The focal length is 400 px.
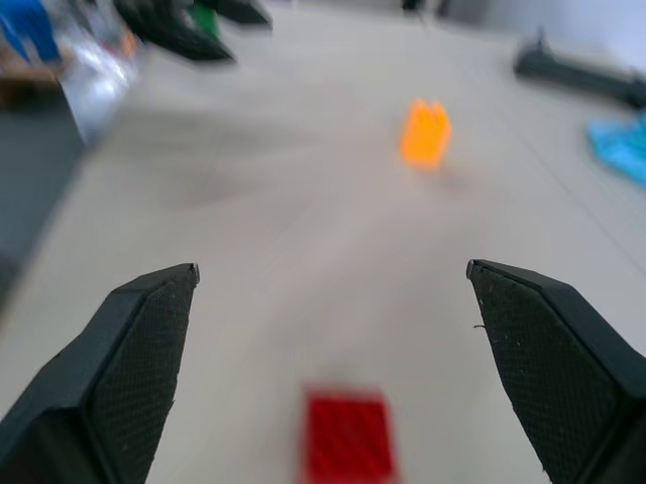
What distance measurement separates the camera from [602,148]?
40.6 cm

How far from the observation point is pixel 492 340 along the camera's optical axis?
9.2cm

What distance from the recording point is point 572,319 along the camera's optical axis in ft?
0.221

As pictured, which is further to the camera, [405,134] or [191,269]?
[405,134]

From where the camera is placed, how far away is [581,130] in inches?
17.79

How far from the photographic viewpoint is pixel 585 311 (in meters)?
0.069

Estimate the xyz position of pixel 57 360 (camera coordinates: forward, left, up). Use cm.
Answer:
(6.0, 4.0, -1.8)

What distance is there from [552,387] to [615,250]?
11.69 inches

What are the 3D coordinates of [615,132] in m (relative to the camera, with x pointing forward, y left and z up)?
(0.409, -0.304, 0.110)

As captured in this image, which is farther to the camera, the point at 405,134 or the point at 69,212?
the point at 405,134

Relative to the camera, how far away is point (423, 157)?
351 millimetres

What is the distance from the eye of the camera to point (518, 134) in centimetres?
41.8

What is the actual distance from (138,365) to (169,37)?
27.5 cm

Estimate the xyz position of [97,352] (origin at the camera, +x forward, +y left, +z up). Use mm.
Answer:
(61, 34, -17)

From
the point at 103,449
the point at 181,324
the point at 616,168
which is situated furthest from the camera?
the point at 616,168

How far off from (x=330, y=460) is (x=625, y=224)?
329 mm

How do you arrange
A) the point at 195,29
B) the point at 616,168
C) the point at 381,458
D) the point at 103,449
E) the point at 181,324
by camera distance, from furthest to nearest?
the point at 616,168
the point at 195,29
the point at 381,458
the point at 181,324
the point at 103,449

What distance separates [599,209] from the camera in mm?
340

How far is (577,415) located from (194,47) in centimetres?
30.3

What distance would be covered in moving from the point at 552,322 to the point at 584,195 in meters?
0.348

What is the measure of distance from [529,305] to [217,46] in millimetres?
283

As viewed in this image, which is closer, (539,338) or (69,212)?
(539,338)

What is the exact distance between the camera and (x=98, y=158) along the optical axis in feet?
0.921
